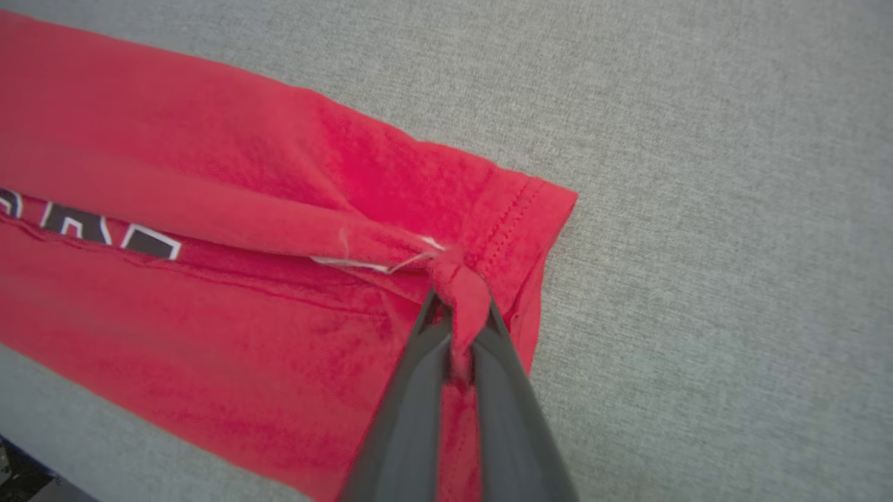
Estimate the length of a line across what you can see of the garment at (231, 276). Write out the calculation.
True span ≈ 14.7 cm
Edge pixels: (171, 431), (304, 89)
Span in the image = √((304 - 171)² + (431 - 89)²) = 367 px
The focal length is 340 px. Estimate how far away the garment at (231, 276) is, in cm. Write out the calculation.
Distance = focal length × true span / span in the image = 340 × 14.7 / 367 = 13.6 cm
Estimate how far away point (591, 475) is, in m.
0.113
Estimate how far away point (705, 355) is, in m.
0.117
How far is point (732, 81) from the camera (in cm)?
14.1
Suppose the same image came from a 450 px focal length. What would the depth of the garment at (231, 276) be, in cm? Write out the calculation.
Distance = focal length × true span / span in the image = 450 × 14.7 / 367 = 18.0 cm
